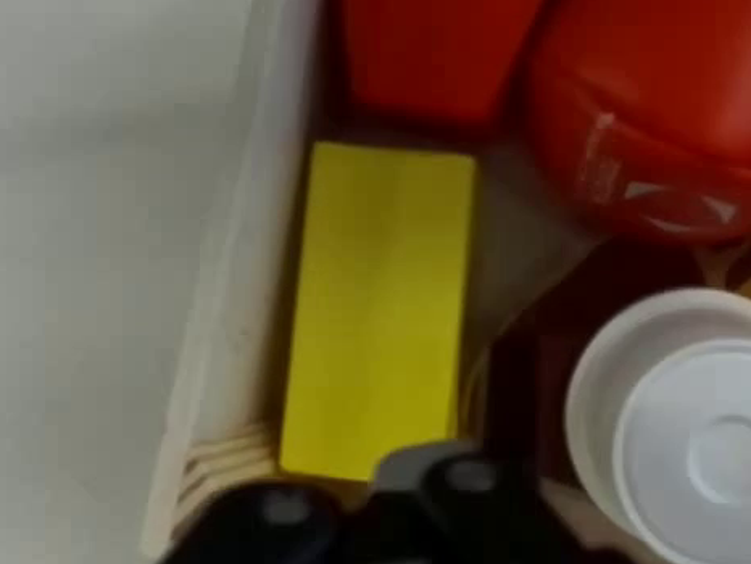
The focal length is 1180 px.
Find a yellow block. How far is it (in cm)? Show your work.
Position in the image: (382, 313)
Opposite edges: (364, 480), (393, 148)
Size in pixels = √((393 - 364)² + (480 - 148)²) = 333 px
True size ≈ 6.0 cm
Distance = focal length · true size / size in pixels = 1180 · 6.0 / 333 = 21.3 cm
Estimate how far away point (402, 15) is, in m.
0.204
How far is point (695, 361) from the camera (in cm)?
17.9
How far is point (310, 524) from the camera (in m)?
0.113
